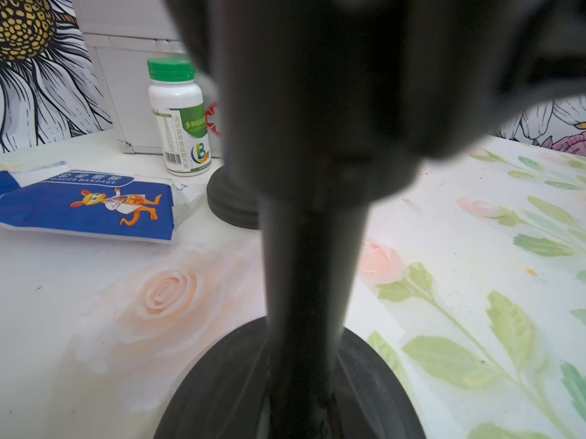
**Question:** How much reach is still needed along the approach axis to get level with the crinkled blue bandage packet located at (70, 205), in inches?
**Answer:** 3.9 in.

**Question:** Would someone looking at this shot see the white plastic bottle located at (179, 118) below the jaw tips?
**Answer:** No.

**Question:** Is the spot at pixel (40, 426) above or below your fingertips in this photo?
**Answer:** Below.

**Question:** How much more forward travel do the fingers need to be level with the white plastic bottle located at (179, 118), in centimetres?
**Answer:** 20.1 cm.

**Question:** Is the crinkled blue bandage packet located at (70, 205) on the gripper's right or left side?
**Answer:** Left.

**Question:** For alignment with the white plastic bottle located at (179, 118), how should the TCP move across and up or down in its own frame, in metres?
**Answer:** Left: 0.123 m, up: 0.055 m.

